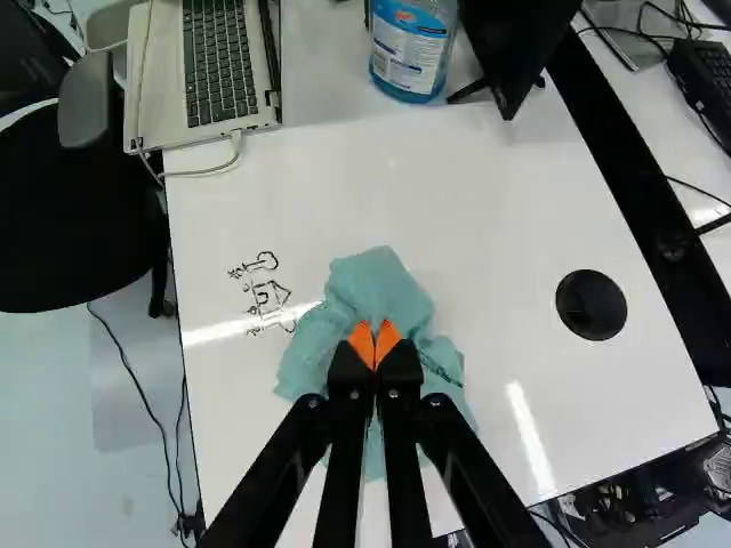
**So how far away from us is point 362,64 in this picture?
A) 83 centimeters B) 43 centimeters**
B)

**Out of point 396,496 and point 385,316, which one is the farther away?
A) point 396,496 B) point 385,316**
B)

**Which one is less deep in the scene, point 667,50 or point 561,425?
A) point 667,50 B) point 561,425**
B)

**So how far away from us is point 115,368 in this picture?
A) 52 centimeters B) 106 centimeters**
B)

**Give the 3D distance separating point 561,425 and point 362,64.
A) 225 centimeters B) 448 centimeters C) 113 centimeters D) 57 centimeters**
D)

